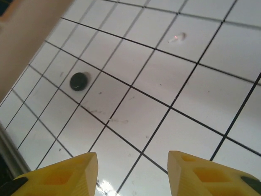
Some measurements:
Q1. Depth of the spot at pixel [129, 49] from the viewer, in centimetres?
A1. About 40 centimetres.

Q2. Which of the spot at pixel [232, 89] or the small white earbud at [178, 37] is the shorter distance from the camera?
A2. The spot at pixel [232, 89].

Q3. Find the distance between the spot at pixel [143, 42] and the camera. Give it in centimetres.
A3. About 39 centimetres.

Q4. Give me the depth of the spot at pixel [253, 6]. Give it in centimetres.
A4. About 31 centimetres.

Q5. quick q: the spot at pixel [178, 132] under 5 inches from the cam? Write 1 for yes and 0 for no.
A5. 0

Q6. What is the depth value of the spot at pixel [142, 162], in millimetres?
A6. About 297 millimetres.

